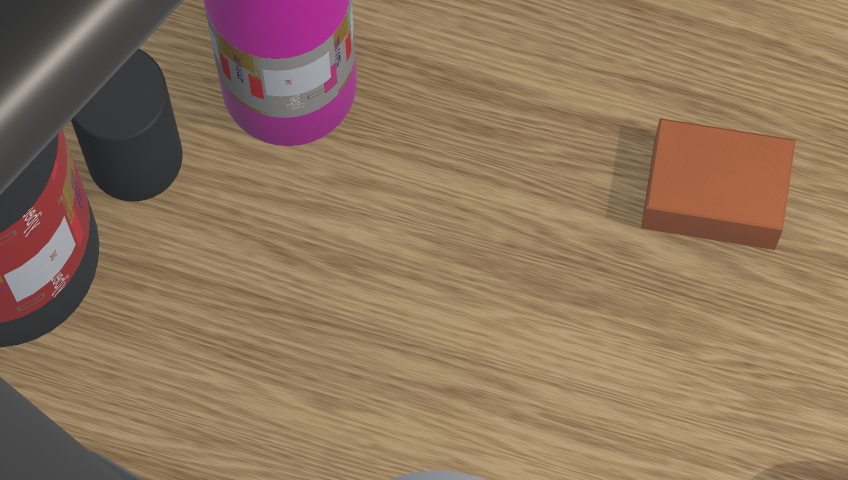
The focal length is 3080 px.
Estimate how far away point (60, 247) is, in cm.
125.2
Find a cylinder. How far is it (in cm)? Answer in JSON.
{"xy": [131, 132], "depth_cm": 126.1}
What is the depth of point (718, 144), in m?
1.318
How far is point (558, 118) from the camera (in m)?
1.355
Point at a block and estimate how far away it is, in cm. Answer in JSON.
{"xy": [718, 184], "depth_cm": 131.3}
